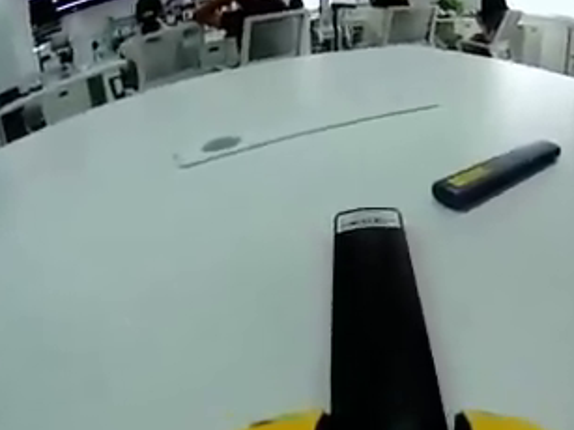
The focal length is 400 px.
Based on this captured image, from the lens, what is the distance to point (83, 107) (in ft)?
8.702

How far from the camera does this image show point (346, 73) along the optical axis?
25.49 inches

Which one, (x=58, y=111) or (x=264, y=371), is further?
(x=58, y=111)

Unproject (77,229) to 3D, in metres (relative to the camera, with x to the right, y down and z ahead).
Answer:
(-0.170, 0.008, 0.283)

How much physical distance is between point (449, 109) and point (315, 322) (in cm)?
34.7

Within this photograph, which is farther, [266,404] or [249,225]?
[249,225]

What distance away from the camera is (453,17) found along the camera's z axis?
3.203m

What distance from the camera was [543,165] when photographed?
25.6cm

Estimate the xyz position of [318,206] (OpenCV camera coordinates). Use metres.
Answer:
(0.020, -0.005, 0.250)

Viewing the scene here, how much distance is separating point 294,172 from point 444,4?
4400mm

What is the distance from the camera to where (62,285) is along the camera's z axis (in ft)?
0.720

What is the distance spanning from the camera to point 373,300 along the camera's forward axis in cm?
15.0

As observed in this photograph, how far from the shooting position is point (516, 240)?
0.615 feet

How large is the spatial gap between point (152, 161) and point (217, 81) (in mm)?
423

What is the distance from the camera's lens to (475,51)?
264.6 centimetres

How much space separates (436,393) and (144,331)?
5.22 inches

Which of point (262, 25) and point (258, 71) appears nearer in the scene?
point (258, 71)
